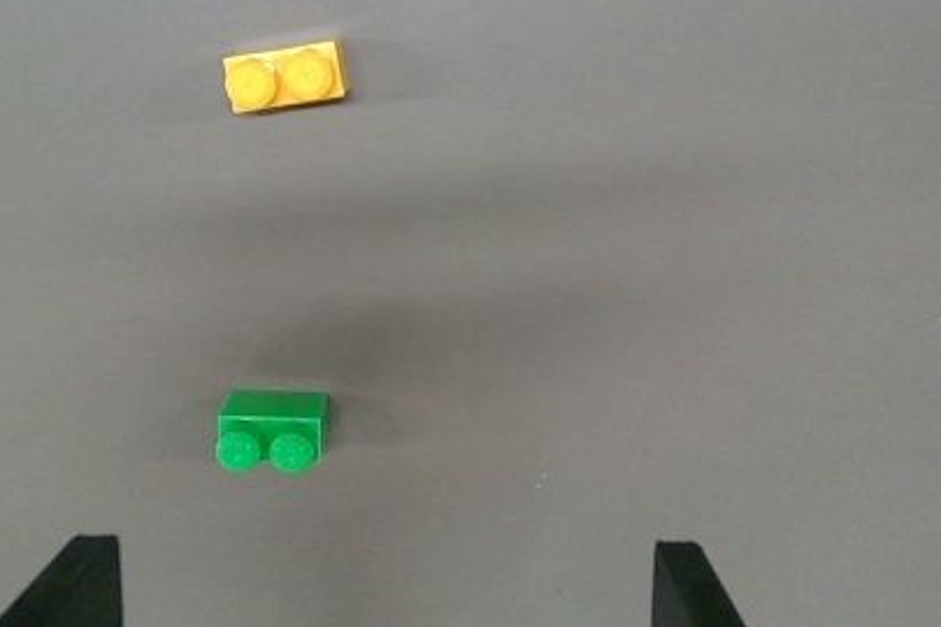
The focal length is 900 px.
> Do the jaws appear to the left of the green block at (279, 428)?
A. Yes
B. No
B. No
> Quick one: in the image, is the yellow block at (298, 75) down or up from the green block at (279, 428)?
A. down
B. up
B. up
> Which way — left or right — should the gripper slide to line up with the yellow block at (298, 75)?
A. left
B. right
A. left
